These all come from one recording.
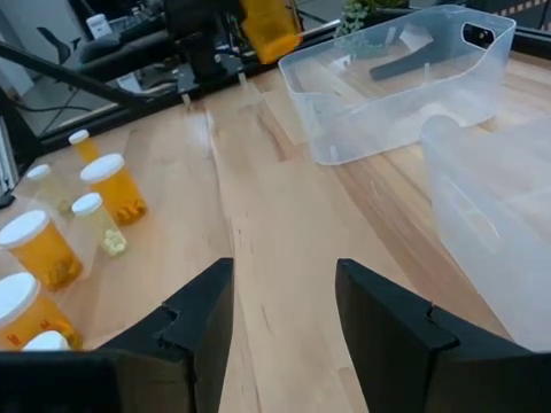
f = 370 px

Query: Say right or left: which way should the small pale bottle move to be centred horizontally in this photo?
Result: Right
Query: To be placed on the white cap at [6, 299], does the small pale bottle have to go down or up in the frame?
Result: Down
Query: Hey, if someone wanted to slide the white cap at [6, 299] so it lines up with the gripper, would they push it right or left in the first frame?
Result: Right
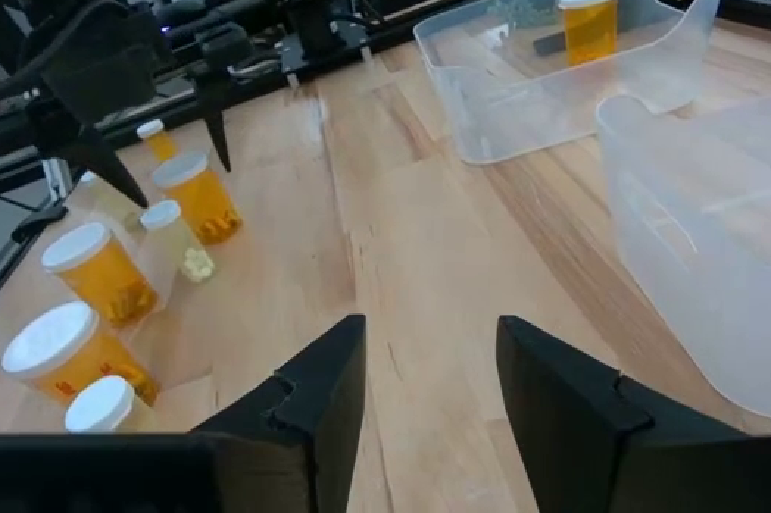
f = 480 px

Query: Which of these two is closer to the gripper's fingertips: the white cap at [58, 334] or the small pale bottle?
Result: The white cap
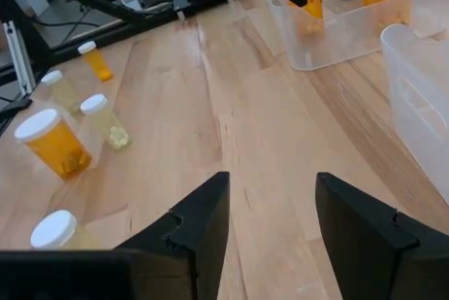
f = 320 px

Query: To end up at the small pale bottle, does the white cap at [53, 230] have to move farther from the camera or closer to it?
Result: Farther
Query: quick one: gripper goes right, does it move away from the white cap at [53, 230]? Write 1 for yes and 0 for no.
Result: 1
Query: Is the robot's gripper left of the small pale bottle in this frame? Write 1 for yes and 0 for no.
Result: 0
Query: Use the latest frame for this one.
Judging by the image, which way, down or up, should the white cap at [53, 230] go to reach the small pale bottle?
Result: Up
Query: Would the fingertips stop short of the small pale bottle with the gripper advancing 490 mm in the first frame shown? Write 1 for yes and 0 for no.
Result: 0
